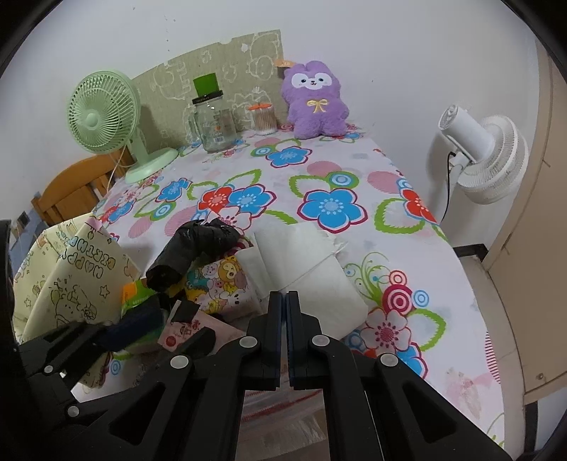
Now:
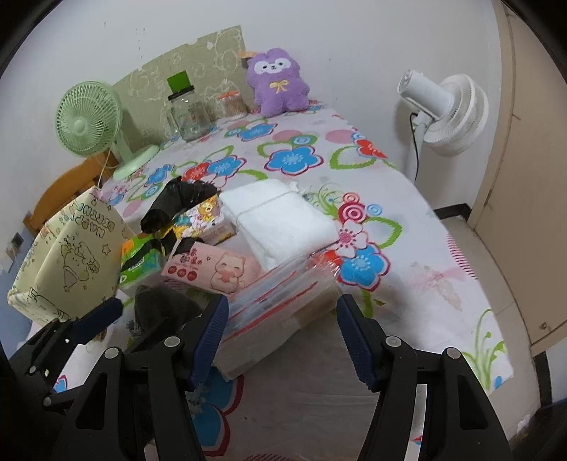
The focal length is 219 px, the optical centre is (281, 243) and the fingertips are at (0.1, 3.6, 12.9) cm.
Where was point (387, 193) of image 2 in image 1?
[436, 275]
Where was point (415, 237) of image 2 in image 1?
[457, 337]
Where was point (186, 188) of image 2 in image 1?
[203, 236]
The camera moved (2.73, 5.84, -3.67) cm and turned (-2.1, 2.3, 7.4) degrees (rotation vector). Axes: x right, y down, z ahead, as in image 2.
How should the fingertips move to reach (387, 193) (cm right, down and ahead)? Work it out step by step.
In image 1: (436, 275)
Lens distortion: too large to triangulate
Estimated depth ≈ 20.9 cm
Right of the camera ≈ 11.2 cm
Down from the camera ≈ -5.3 cm
Offset = (right, down, depth) - fingertips = (11.2, -5.3, 20.9) - (0.1, 3.6, 12.9) = (11.1, -8.9, 8.0) cm
Would closing now pinch that exact spot? no
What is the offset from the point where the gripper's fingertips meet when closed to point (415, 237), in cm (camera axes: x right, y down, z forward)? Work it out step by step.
In image 1: (457, 337)
Lens distortion: too large to triangulate
Estimated depth ≈ 16.6 cm
Right of the camera ≈ 11.7 cm
Down from the camera ≈ -0.5 cm
Offset = (right, down, depth) - fingertips = (11.7, -0.5, 16.6) - (0.1, 3.6, 12.9) = (11.6, -4.1, 3.7) cm
Would closing now pinch that exact spot? no
